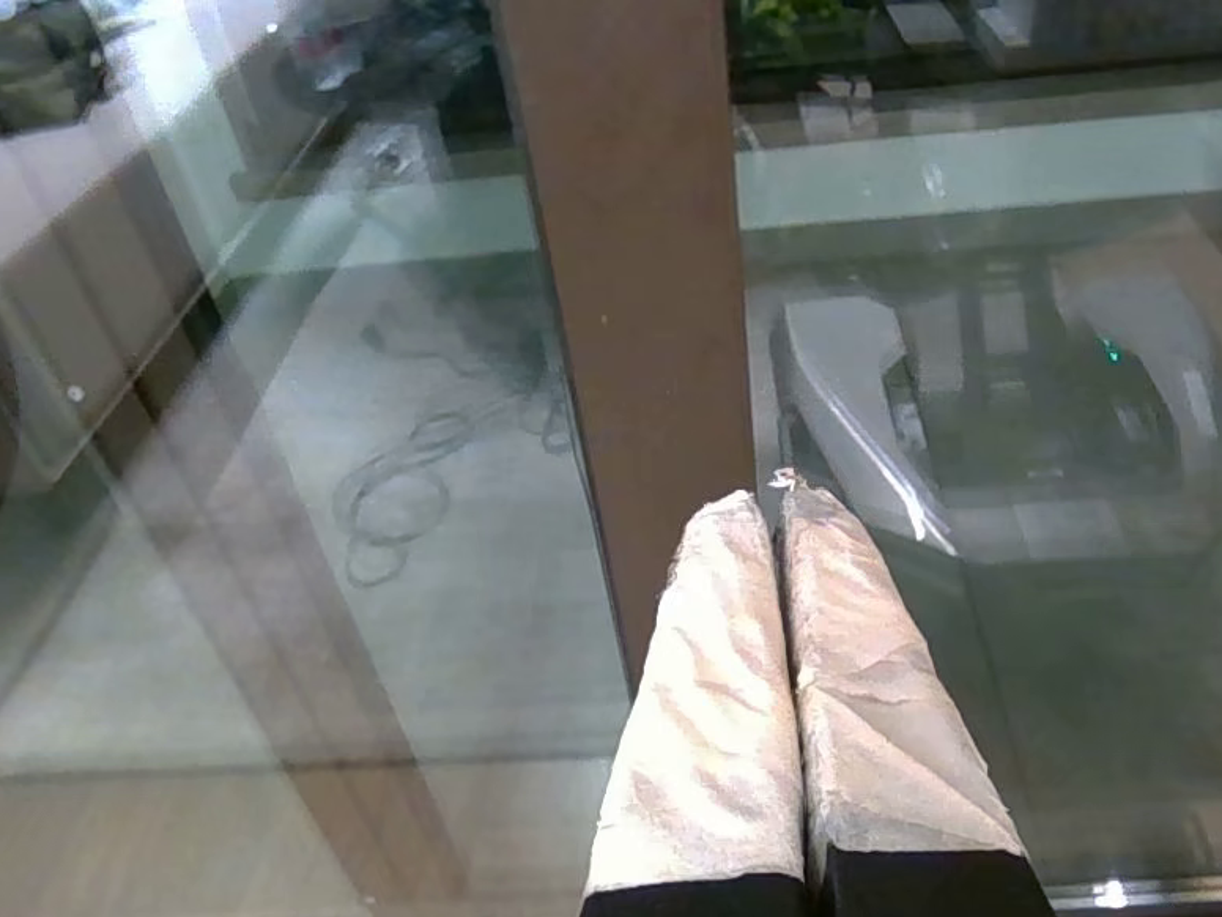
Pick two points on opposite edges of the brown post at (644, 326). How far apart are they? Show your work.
Actual size ≈ 8.5 cm
Edges: (562, 343), (744, 307)
Size in the image = √((744 − 562)² + (343 − 307)²) = 186 px
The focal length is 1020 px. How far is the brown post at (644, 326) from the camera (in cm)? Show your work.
Distance from the camera = focal length × actual size / size in the image = 1020 × 8.5 / 186 = 46.6 cm
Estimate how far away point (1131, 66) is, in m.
0.429
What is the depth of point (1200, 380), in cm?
54.2
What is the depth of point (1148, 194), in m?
0.473
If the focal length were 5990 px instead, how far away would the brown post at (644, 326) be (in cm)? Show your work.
Distance from the camera = focal length × actual size / size in the image = 5990 × 8.5 / 186 = 273.7 cm
